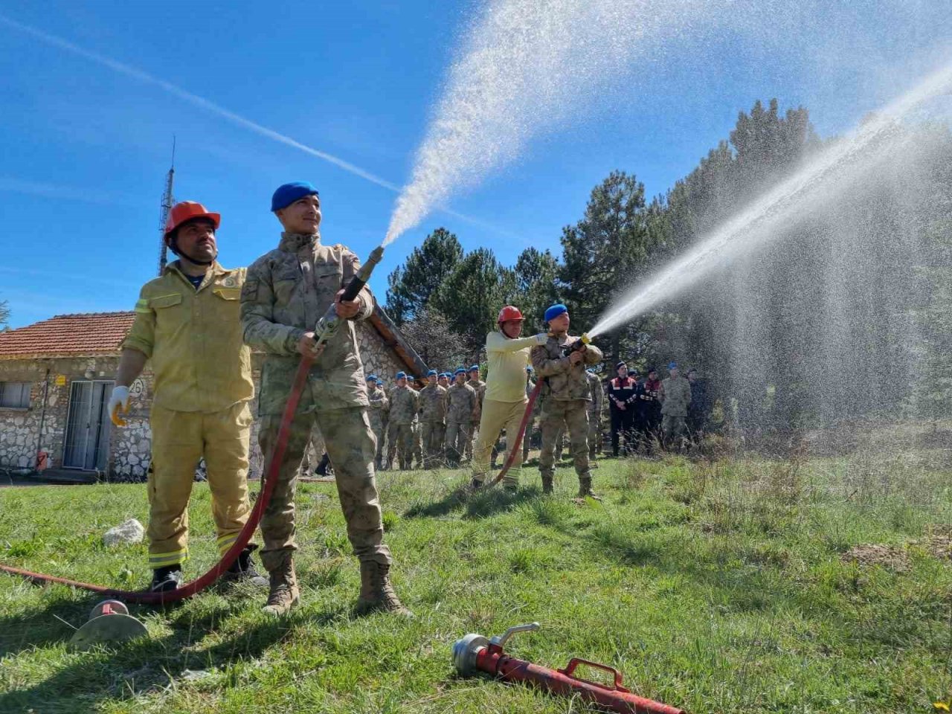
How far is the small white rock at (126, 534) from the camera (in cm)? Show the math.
Edges: (102, 538), (145, 528)
Physical size: about 37.6 cm
Size in the image = sqrt((145 - 102)^2 + (538 - 528)^2) = 44 px
Focal length: about 620 px
Distance = focal length * physical size / size in the image = 620 * 37.6 / 44 = 529.8 cm
